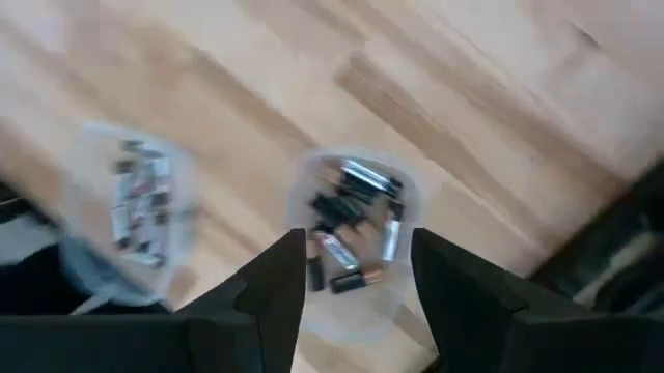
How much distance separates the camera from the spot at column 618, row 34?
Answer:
Roughly 22.0 centimetres.
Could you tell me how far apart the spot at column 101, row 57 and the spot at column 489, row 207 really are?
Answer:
That's roughly 35.2 centimetres.
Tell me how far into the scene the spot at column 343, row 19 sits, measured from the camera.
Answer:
Roughly 25.0 centimetres.
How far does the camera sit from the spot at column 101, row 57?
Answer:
About 29.5 centimetres from the camera.
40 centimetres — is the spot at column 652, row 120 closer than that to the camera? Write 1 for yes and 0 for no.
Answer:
1
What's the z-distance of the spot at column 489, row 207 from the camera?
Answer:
About 26.0 centimetres from the camera.
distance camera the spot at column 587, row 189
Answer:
About 24.3 centimetres.
